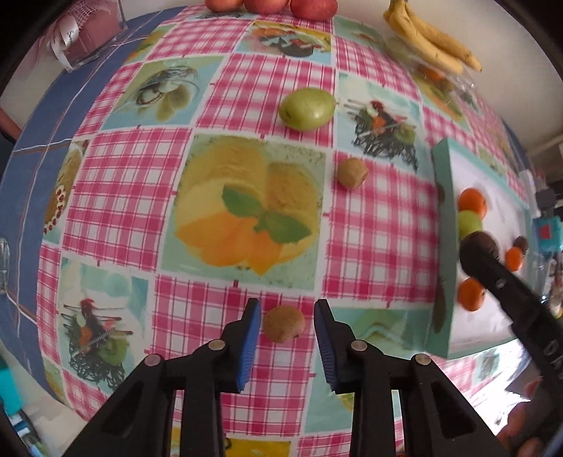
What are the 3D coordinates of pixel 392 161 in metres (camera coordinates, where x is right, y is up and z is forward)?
(0.105, 0.084, 0.179)

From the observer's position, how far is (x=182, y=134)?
0.499 feet

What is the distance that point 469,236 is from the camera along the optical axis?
0.102m

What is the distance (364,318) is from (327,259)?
0.056 m

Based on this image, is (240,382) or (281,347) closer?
(240,382)

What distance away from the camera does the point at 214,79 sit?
0.532ft

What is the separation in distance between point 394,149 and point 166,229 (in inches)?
8.66

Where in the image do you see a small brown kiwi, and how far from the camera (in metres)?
(284, 323), 0.126 metres

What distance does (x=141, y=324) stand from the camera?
0.427 feet

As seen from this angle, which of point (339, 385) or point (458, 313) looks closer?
point (339, 385)

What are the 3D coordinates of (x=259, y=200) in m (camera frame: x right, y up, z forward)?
(-0.019, 0.035, 0.156)

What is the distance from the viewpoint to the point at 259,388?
0.135m

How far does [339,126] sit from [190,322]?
0.209 m

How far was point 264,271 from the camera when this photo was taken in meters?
0.150

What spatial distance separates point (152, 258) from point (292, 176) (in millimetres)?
124

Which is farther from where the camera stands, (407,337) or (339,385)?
(407,337)

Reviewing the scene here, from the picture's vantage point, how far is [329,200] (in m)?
0.164

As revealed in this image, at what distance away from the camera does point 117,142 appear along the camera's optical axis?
0.142 metres
